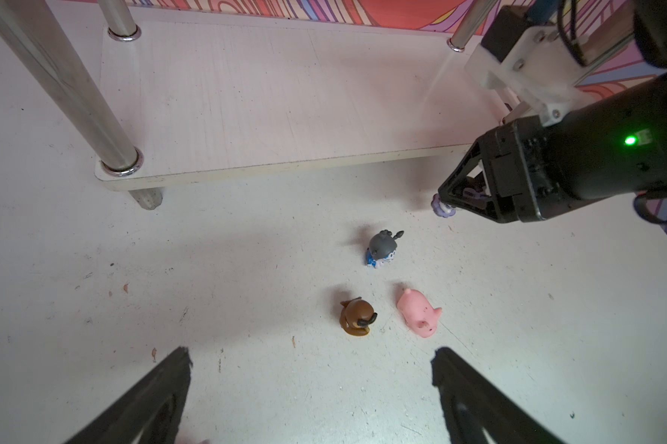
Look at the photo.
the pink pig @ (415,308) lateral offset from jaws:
Right 4.3 in.
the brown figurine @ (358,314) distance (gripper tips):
5.6 in.
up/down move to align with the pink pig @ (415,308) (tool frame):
Down 4.1 in.
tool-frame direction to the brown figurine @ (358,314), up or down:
Down.
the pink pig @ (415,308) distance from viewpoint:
10.2 in.
